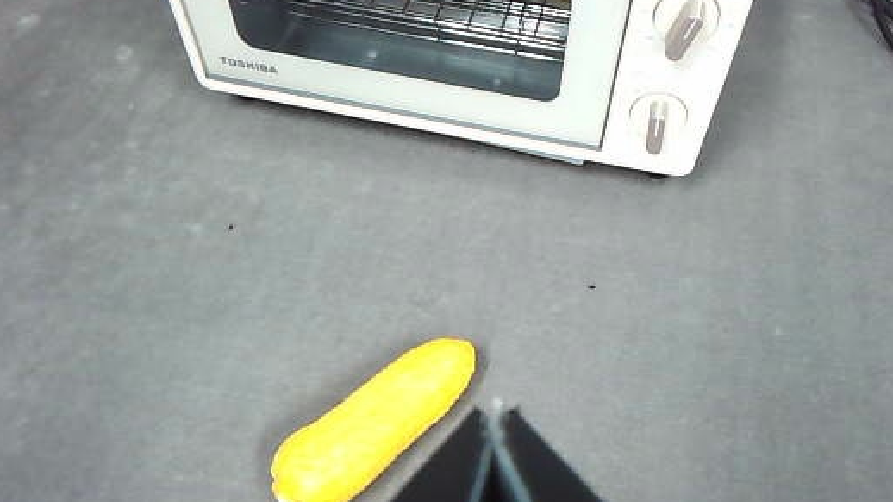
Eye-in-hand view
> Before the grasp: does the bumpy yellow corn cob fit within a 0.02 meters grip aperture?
no
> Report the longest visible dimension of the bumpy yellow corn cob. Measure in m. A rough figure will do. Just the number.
0.13
